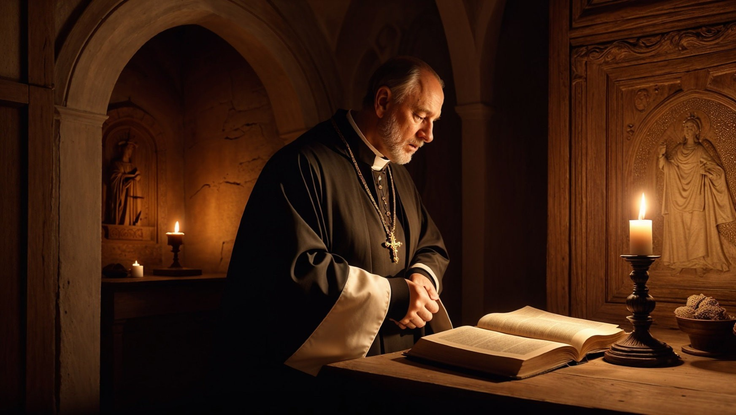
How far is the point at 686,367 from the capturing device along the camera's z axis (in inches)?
67.9

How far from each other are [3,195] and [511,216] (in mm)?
3149

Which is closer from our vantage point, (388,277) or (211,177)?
(388,277)

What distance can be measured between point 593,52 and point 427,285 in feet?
4.37

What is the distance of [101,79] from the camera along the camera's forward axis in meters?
3.38

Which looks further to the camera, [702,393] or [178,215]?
[178,215]

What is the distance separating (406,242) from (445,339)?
1.08m

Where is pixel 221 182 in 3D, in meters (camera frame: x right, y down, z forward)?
(-1.36, -0.23, 5.68)

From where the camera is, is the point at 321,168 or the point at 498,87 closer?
the point at 321,168

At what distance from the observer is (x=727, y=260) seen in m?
2.43

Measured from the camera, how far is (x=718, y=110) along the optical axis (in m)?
2.46

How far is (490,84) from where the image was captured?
4.24m

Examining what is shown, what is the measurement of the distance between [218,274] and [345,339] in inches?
146

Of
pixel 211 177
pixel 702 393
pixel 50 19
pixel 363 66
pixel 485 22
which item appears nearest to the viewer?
pixel 702 393

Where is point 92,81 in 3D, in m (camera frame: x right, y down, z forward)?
(-1.50, -0.69, 3.32)

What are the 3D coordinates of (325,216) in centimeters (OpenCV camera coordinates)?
(-17, 3, 239)

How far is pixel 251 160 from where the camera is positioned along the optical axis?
546 centimetres

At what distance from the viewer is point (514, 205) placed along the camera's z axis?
4391 millimetres

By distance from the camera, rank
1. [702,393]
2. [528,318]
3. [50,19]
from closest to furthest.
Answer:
[702,393] → [528,318] → [50,19]

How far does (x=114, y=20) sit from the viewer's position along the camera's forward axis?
338 centimetres

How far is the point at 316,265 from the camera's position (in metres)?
2.05

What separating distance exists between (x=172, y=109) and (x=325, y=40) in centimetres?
209

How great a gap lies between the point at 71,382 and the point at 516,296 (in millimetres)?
2879
